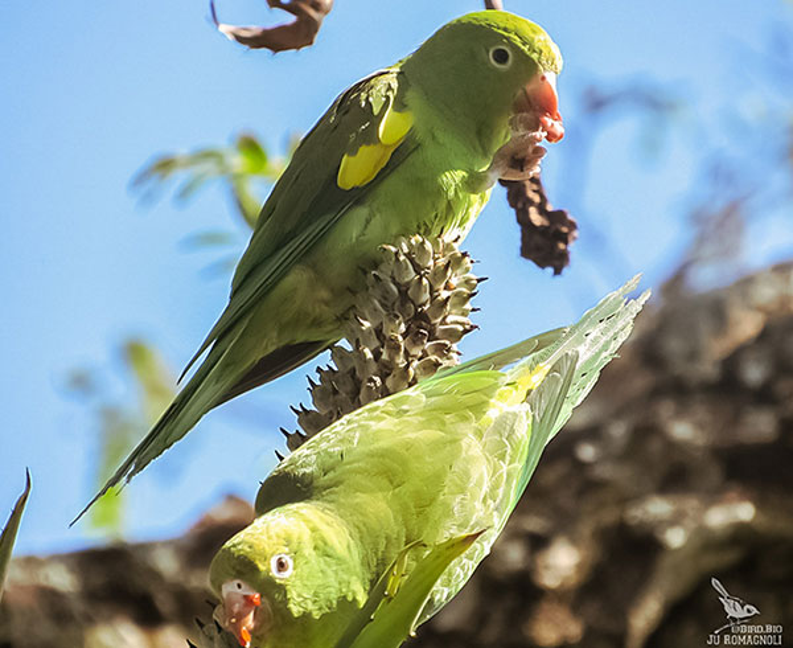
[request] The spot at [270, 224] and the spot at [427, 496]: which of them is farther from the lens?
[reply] the spot at [270, 224]
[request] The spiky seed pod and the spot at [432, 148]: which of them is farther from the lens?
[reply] the spot at [432, 148]
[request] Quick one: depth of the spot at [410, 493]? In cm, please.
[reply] ~42.9 cm
